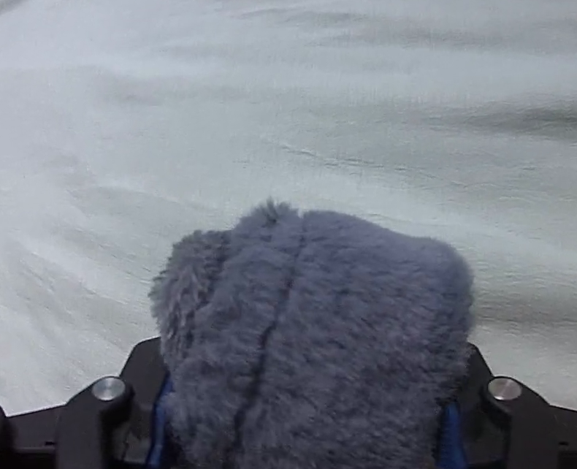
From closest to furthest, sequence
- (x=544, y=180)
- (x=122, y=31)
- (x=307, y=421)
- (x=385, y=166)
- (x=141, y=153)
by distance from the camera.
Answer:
1. (x=307, y=421)
2. (x=544, y=180)
3. (x=385, y=166)
4. (x=141, y=153)
5. (x=122, y=31)

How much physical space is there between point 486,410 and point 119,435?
2.78 inches

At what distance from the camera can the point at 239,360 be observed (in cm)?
8.1

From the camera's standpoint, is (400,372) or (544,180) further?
(544,180)

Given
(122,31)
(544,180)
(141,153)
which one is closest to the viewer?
(544,180)

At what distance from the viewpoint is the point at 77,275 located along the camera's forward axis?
19.6cm

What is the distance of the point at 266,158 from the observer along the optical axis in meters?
0.182

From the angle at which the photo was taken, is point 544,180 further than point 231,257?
Yes

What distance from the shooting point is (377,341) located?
8.2 cm

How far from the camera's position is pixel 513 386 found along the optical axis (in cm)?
7.9

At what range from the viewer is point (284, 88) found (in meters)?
0.192

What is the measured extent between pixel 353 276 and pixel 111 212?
5.93 inches

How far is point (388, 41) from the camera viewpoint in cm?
18.2

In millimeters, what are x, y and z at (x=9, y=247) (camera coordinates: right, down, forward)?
(-160, 11, 221)

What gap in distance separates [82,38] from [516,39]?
27.4cm

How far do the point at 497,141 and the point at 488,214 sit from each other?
29 millimetres

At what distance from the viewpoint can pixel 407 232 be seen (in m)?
0.151

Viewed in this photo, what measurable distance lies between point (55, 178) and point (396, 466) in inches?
8.79

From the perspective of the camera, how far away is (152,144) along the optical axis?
0.679 feet

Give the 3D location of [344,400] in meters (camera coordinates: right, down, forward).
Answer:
(0.010, 0.031, 0.079)

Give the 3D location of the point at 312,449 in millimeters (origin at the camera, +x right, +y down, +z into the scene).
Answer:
(4, 40, 77)

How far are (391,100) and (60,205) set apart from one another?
0.174 m

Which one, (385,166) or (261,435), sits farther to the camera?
(385,166)
